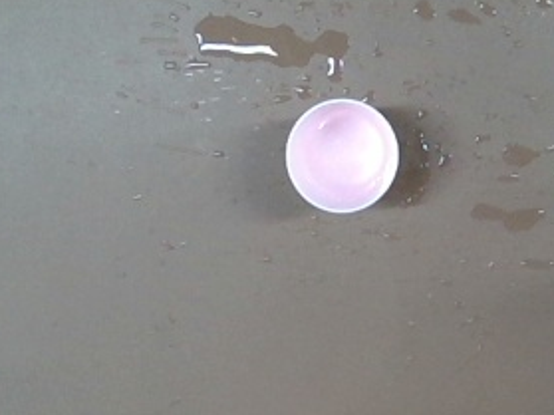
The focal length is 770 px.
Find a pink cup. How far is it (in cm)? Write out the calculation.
Location: (344, 147)
Edges: (342, 100), (342, 213)
Span in pixels = 213 - 100 = 113 px
Real span ≈ 7.7 cm
Distance = focal length * real span / span in pixels = 770 * 7.7 / 113 = 52.5 cm
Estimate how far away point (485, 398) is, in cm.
64.3
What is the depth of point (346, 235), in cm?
61.7
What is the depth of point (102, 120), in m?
0.603
